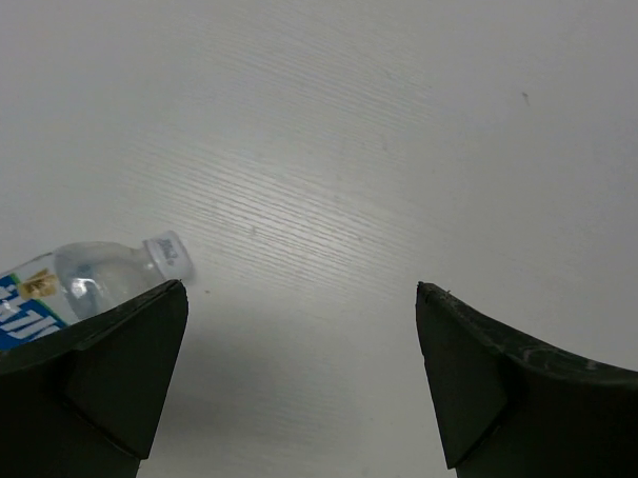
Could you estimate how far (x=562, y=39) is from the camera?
0.368m

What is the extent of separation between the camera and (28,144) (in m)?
0.264

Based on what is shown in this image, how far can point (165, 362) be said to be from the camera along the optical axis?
0.419ft

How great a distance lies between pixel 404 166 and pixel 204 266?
0.168 meters

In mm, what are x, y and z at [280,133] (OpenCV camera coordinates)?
(-28, -77, 303)

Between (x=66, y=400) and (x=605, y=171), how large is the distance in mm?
429

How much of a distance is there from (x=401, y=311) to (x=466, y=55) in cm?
21.8

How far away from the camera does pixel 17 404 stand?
0.064 metres

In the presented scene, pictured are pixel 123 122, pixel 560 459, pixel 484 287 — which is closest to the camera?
pixel 560 459

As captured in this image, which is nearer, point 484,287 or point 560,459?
point 560,459

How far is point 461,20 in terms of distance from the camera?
346mm

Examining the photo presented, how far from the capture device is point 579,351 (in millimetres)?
345

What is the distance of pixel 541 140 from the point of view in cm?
35.4

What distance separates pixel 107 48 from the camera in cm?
28.0

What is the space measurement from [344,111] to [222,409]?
23.2cm

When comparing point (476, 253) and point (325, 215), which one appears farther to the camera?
point (476, 253)

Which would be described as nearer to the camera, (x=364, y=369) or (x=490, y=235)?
(x=364, y=369)

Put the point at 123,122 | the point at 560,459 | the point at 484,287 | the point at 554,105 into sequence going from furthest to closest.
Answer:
the point at 554,105, the point at 484,287, the point at 123,122, the point at 560,459

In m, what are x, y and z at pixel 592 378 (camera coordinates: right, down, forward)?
(0.042, 0.021, 0.063)

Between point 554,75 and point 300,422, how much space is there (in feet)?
1.173

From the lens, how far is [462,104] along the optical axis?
0.339m

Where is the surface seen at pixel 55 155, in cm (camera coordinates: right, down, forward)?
(-17.3, -5.5, 26.7)

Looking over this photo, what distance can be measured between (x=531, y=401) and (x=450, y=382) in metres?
0.043
